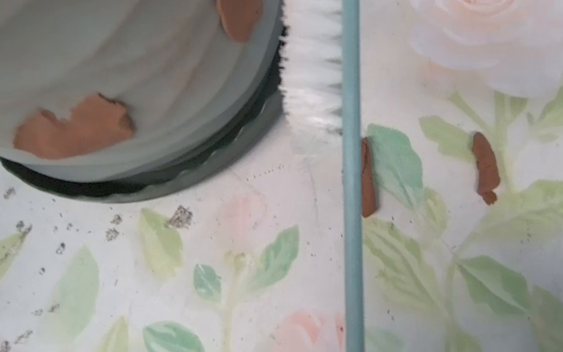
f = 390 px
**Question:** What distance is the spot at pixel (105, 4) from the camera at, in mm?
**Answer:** 143 mm

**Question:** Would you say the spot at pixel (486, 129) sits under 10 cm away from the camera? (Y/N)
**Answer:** N

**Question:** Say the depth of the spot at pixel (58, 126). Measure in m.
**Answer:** 0.17 m

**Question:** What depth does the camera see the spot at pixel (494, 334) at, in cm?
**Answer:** 18 cm

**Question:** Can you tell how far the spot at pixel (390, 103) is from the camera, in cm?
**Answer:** 23 cm

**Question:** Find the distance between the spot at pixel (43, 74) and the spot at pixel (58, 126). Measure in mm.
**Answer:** 26 mm

